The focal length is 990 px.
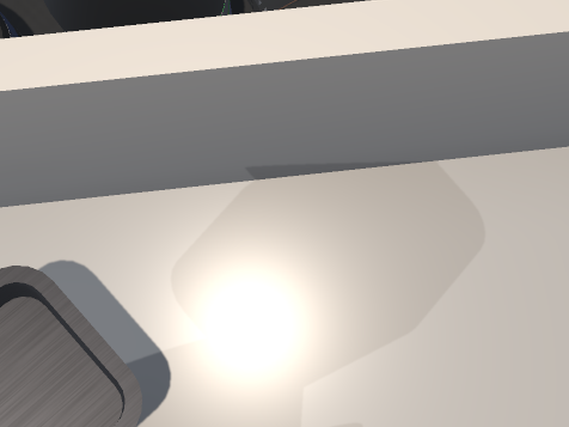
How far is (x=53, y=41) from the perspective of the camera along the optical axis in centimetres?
22.7

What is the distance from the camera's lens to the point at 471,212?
443 mm

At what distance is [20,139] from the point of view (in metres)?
0.286

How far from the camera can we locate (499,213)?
1.452 ft

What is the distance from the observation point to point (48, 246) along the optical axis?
43.9cm

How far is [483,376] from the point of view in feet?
1.432

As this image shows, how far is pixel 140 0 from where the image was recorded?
28.7cm

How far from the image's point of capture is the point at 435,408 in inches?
17.12

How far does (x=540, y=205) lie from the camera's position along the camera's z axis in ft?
1.454
